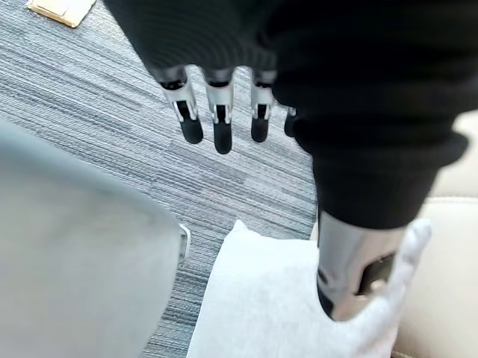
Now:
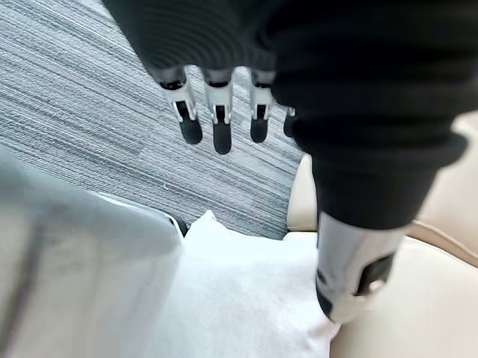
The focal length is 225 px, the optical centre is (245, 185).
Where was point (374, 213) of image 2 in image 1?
on the gripper
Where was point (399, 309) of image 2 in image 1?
out of view
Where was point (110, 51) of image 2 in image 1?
[91, 122]
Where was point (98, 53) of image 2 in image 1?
[78, 126]
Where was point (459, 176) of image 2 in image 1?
out of view
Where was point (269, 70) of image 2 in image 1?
on the gripper
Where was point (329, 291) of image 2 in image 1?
on the gripper
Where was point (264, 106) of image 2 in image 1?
on the gripper
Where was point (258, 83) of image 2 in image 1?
on the gripper
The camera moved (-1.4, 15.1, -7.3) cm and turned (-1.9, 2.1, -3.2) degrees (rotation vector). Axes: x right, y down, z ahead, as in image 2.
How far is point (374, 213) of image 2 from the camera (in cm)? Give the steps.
Same point in image 1: it moves with the camera, so can't triangulate
Depth by eye ≈ 6.3 cm
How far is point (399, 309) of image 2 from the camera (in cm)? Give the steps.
Same point in image 1: out of view, so can't triangulate
Depth by eye ≈ 26.7 cm
